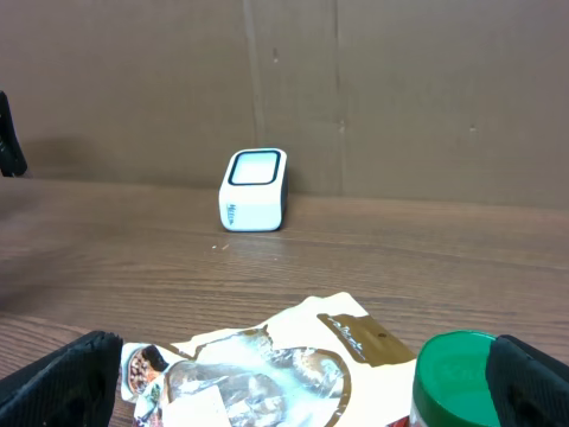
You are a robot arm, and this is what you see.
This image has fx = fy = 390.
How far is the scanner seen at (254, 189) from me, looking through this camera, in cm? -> 55.0 centimeters
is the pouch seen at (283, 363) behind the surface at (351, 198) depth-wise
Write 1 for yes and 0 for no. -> 0
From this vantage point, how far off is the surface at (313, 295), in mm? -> 415 millimeters
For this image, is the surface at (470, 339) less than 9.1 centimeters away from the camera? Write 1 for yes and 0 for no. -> 0
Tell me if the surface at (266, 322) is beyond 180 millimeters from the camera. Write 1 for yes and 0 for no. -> 1
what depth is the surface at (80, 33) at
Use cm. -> 73.0 centimeters
